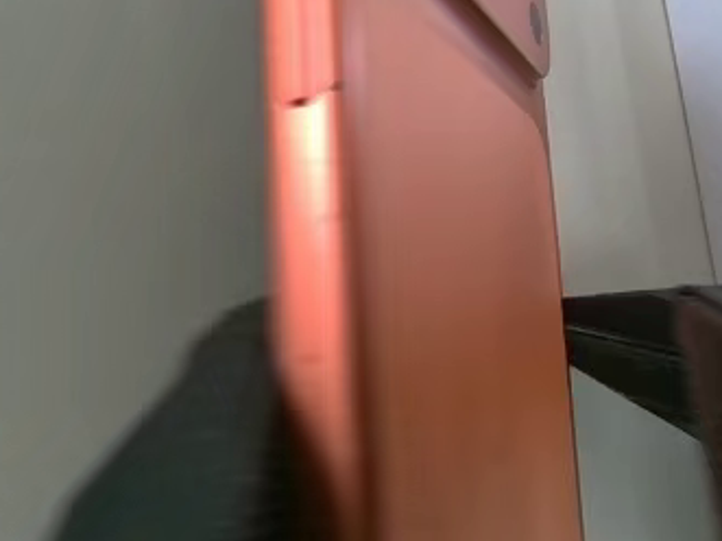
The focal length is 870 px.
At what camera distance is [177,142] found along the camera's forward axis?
11.8cm

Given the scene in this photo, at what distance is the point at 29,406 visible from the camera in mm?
103

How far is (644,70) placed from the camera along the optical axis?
0.628ft

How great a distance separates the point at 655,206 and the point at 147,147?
11.8 centimetres

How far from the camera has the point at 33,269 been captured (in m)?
0.105

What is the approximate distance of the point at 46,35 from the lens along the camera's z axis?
11.0 centimetres

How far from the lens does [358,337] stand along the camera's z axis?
7.4cm

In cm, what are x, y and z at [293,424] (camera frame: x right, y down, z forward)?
(-0.6, 1.3, 7.4)

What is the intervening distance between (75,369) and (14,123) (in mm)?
31

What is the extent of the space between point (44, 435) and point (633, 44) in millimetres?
149

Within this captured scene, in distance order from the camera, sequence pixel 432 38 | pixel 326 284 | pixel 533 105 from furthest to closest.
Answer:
pixel 533 105
pixel 432 38
pixel 326 284

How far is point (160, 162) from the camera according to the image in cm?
11.6

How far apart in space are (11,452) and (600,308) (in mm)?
89

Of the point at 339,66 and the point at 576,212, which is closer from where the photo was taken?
the point at 339,66

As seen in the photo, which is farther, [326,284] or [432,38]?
[432,38]

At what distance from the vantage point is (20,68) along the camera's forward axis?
0.107 metres

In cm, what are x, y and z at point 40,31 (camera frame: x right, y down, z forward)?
(-4.0, -3.0, 10.9)
